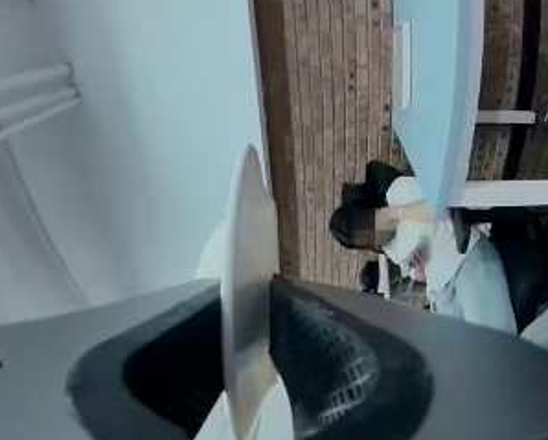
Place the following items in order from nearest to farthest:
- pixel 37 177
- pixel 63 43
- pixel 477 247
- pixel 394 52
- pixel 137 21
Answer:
pixel 477 247
pixel 394 52
pixel 137 21
pixel 63 43
pixel 37 177

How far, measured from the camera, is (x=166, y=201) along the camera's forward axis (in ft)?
6.154

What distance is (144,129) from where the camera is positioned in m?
1.565

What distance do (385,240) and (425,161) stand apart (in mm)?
502

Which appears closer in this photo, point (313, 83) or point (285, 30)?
point (285, 30)

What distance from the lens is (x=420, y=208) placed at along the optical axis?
941 millimetres

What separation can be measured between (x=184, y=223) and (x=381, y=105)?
1502mm

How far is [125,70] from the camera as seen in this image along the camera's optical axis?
4.414ft

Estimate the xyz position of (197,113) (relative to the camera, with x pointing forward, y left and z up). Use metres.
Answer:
(1.408, 0.426, 0.576)

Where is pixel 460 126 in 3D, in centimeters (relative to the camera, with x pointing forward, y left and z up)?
(54.8, -43.5, 19.2)

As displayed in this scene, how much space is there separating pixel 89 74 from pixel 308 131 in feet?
4.862

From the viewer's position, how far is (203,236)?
6.523 feet

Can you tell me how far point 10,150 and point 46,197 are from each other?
1.576 ft

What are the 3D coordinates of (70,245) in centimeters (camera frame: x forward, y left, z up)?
(210.6, 172.7, -31.0)

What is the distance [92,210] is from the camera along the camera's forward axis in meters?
2.203

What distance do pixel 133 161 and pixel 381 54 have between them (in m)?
1.677

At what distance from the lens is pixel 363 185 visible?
4.252ft

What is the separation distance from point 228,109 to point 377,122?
79.7 centimetres

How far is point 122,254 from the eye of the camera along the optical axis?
8.085 ft

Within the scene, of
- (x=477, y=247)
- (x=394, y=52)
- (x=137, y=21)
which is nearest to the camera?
(x=477, y=247)

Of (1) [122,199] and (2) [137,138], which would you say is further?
(1) [122,199]

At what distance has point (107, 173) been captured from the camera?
6.186 feet
